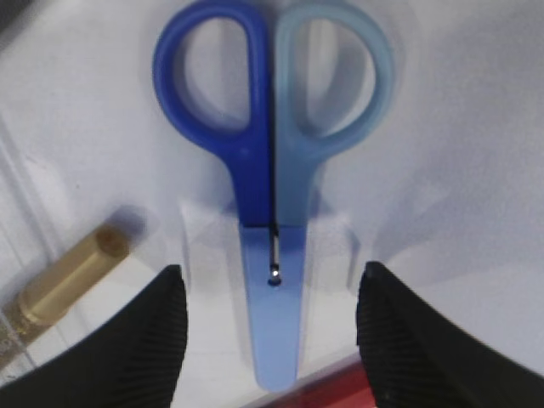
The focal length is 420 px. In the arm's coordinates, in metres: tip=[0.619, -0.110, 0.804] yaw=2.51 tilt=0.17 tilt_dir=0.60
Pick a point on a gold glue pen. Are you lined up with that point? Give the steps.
Gold glue pen: pixel (40, 305)
Where the gripper would land: (269, 275)
Offset right in the picture ≈ -0.063 m
Offset up in the picture ≈ -0.004 m
Picture right, in the arm's axes = (cos(yaw), sin(yaw)) = (cos(2.51), sin(2.51)) = (-0.807, 0.590)
Picture up, in the arm's axes = (-sin(yaw), cos(yaw)) = (-0.590, -0.807)
Move = offset right · picture right + offset up · picture up = -0.063 · (-0.807, 0.590) + (-0.004) · (-0.590, -0.807) = (0.053, -0.034) m
New position = tip + move = (0.619, -0.110) + (0.053, -0.034) = (0.672, -0.144) m
Distance to move = √(0.053² + (-0.034)²) = 0.063 m
Lined up (within 0.02 m)? 0.063 ≥ 0.02, so no
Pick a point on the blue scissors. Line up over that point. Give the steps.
Blue scissors: pixel (273, 169)
Where the gripper would land: (269, 275)
Offset right in the picture ≈ 0.000 m
Offset up in the picture ≈ 0.035 m
Picture right, in the arm's axes = (cos(yaw), sin(yaw)) = (cos(2.51), sin(2.51)) = (-0.807, 0.590)
Picture up, in the arm's axes = (-sin(yaw), cos(yaw)) = (-0.590, -0.807)
Move = offset right · picture right + offset up · picture up = 0.000 · (-0.807, 0.590) + 0.035 · (-0.590, -0.807) = (-0.021, -0.028) m
New position = tip + move = (0.619, -0.110) + (-0.021, -0.028) = (0.598, -0.138) m
Distance to move = √((-0.021)² + (-0.028)²) = 0.035 m
Lined up already (within 0.02 m)? 0.035 ≥ 0.02, so no
